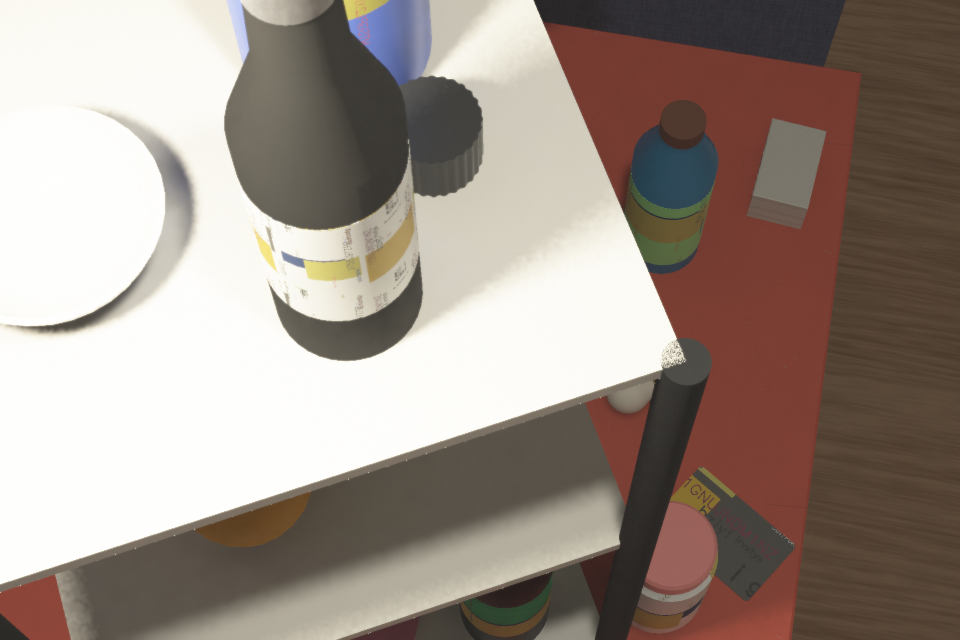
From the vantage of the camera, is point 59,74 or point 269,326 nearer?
point 269,326

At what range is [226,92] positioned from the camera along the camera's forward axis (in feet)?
2.342

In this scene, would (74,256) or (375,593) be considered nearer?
(74,256)

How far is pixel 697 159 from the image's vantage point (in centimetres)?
110.6

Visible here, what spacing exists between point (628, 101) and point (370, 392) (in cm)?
68.4

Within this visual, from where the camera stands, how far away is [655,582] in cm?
102.5

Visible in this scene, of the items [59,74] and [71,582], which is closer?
[59,74]

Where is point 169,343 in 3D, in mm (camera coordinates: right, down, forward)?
(-124, 9, 667)

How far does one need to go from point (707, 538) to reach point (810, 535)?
1.012 m

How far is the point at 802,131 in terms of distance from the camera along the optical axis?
124.1 centimetres

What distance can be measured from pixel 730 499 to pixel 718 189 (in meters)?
0.245

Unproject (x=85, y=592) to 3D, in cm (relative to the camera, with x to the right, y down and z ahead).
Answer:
(-20.8, 14.4, 87.8)

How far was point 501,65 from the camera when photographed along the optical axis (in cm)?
71.8

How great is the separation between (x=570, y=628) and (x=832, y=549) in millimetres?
956

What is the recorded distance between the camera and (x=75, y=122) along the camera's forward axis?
67.8cm

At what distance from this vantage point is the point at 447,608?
1123 mm

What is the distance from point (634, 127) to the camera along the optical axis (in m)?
1.283
